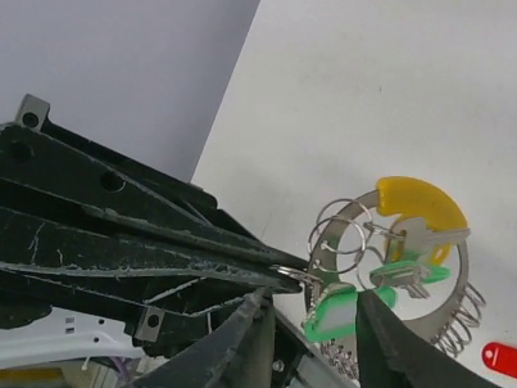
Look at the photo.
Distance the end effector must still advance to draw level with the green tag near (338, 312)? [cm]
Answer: 2.0
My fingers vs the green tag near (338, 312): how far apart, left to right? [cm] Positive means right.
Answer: +0.8
